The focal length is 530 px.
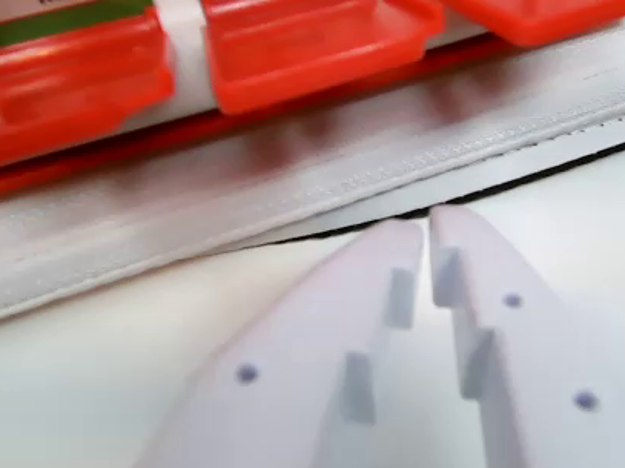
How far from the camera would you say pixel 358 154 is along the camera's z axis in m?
0.096

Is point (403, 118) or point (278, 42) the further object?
point (403, 118)

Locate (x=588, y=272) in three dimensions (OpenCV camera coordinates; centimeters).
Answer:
(5.7, 0.8, 10.8)

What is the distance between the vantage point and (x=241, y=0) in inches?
2.99

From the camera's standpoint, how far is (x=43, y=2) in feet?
0.255

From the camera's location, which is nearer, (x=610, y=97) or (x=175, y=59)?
(x=175, y=59)

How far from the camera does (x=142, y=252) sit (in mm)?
96

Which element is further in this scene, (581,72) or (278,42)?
(581,72)

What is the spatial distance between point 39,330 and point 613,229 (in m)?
0.113

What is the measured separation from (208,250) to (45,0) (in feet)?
0.155

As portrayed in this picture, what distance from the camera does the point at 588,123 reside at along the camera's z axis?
0.102 m

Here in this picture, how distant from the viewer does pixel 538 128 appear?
0.100 m

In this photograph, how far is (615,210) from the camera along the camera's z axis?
0.110m

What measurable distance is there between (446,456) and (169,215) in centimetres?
6.6

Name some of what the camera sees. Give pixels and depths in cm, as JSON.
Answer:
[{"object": "white zippered strip", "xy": [337, 175], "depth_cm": 9.7}]

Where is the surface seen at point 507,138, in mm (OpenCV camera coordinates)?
(38, -19, 100)

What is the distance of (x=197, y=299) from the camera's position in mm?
104
